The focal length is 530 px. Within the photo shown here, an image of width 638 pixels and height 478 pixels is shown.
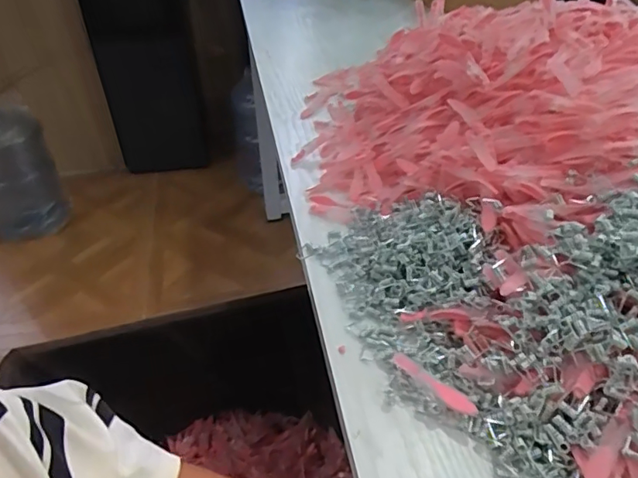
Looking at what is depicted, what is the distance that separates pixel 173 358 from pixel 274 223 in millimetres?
959

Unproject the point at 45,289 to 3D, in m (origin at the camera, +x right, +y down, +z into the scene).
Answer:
(-0.875, 0.162, 1.685)

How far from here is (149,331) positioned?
0.96m

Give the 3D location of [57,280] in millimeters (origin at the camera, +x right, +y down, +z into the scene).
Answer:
(-855, 136, 1725)

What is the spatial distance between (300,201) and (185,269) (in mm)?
1121

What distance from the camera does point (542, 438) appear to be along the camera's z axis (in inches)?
15.21

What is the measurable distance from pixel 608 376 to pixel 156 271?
153.4 centimetres

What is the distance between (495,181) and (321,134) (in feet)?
1.03

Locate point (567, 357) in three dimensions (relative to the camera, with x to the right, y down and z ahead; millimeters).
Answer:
(191, 91, 405)

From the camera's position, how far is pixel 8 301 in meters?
1.64

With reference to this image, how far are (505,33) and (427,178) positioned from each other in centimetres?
22.5

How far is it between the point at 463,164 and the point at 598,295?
0.717 ft

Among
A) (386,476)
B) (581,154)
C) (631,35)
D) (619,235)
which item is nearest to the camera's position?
(386,476)

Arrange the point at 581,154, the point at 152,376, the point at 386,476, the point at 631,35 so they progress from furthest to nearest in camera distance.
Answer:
the point at 152,376, the point at 631,35, the point at 581,154, the point at 386,476

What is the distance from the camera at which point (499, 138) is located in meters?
0.58

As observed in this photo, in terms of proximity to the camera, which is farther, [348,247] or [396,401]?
[348,247]

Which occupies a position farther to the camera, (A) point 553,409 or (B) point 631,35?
(B) point 631,35

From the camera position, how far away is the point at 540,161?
0.55 meters

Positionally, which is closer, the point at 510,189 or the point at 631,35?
the point at 510,189

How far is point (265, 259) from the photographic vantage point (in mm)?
1874

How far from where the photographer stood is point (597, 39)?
635 mm

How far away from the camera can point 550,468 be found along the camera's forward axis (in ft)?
1.24

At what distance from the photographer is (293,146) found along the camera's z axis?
775 millimetres
